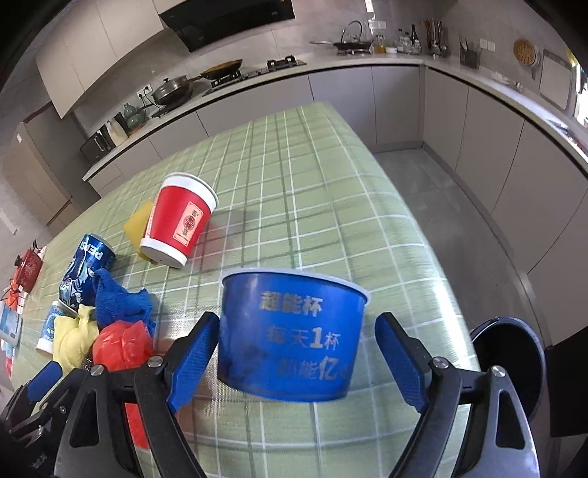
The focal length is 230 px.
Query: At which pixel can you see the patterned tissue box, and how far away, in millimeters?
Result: I don't see any patterned tissue box in this image.
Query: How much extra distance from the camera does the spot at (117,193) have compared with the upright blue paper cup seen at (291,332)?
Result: Roughly 351 mm.
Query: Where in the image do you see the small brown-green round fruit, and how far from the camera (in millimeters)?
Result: I don't see a small brown-green round fruit.
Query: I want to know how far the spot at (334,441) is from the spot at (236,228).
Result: Roughly 207 mm.
